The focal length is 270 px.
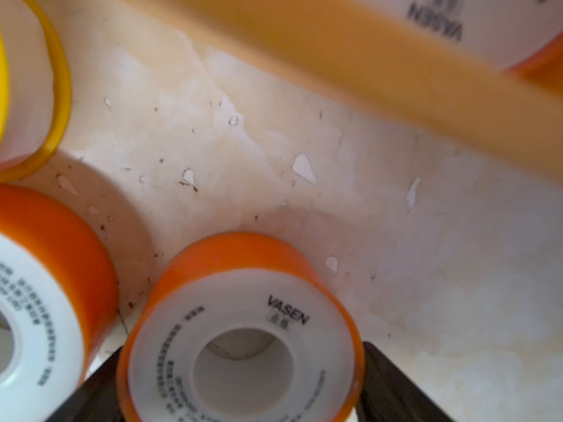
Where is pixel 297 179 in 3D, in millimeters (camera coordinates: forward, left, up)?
(95, -5, 10)

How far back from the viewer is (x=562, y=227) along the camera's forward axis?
0.402 ft

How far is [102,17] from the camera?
72mm

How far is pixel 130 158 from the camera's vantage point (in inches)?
3.25

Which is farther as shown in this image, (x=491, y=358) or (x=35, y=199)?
(x=491, y=358)

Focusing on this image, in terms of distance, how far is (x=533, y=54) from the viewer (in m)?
0.07

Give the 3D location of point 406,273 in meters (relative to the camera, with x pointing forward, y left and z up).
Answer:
(0.114, -0.048, -0.023)

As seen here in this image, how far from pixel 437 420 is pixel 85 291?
0.10m

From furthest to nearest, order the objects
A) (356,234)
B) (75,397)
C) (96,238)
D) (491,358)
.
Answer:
(491,358) → (356,234) → (96,238) → (75,397)

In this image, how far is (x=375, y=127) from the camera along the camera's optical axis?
96 mm

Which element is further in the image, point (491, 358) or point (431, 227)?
point (491, 358)

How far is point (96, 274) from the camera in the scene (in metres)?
0.08

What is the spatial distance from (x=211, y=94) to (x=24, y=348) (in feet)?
0.29

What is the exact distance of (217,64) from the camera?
8.1 centimetres

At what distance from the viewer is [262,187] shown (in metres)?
0.09

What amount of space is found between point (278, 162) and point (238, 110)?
2.1 centimetres
